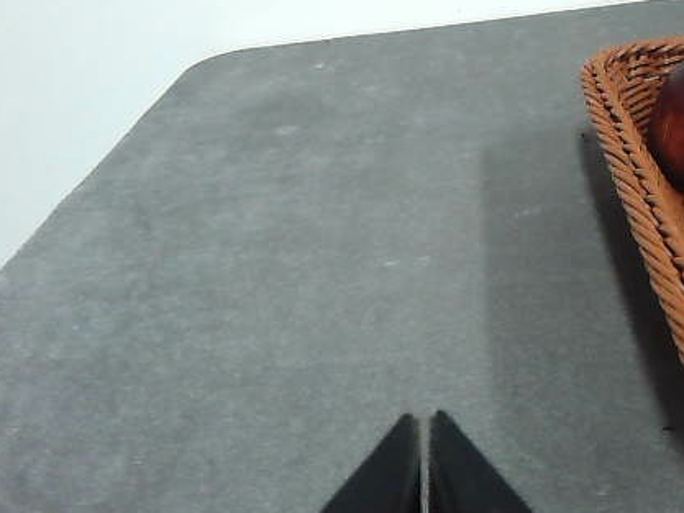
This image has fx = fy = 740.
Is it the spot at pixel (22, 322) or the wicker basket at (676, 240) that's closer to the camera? the wicker basket at (676, 240)
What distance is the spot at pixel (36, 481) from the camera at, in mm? 297 mm
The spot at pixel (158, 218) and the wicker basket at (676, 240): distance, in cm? 31.2 cm
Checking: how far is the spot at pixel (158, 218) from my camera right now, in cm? 46.3 cm
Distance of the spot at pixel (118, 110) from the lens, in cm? 78.2 cm
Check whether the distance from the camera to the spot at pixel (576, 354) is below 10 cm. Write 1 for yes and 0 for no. 0
